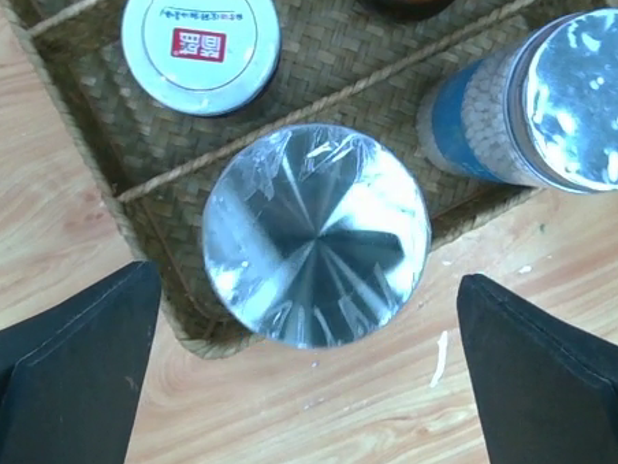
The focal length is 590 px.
Going by depth from the camera, is the point at (367, 253) the nearer one relative to the point at (108, 95)?
=> yep
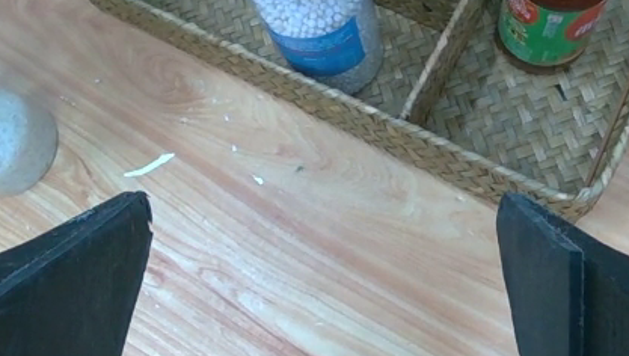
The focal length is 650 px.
Going by depth from the camera, is the point at (216, 267) the nearer one relative to the point at (572, 257)?
=> nope
